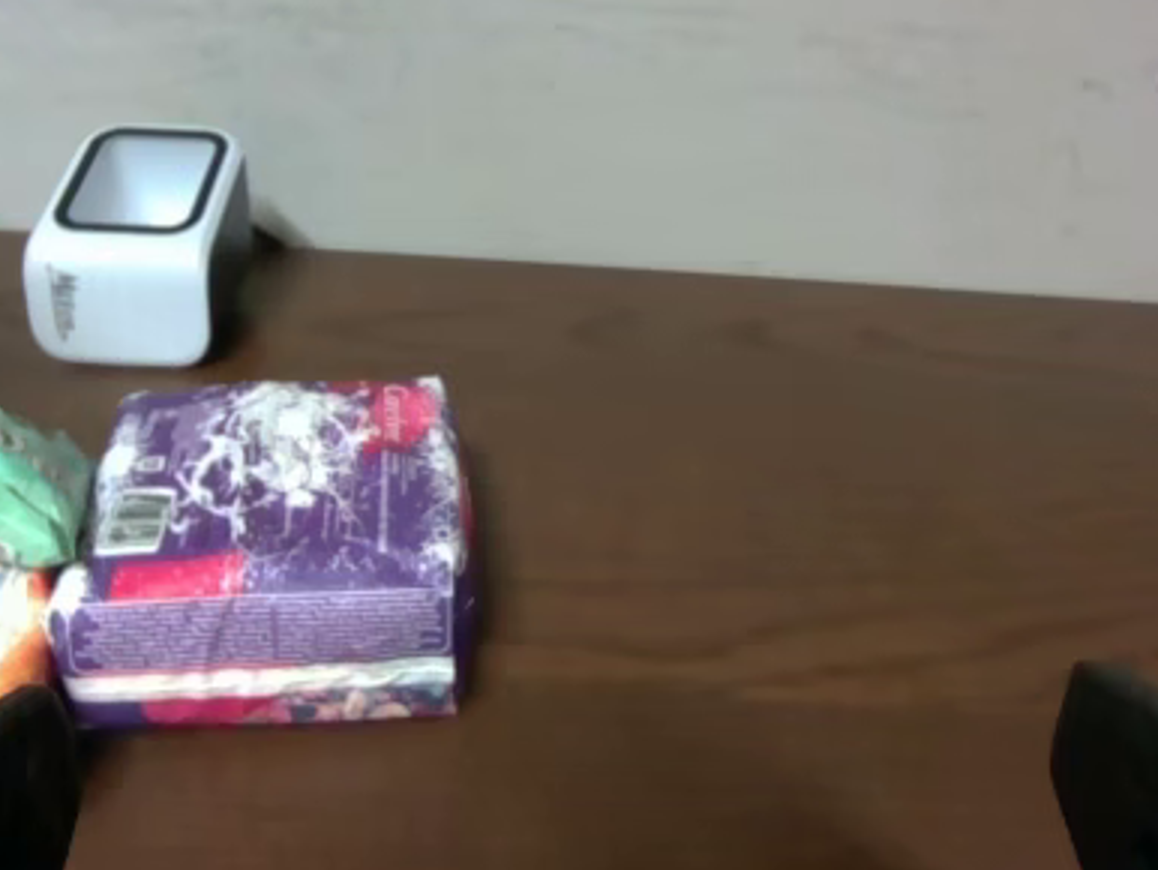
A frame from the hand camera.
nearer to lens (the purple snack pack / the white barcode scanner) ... The purple snack pack
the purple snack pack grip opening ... 0.107 metres
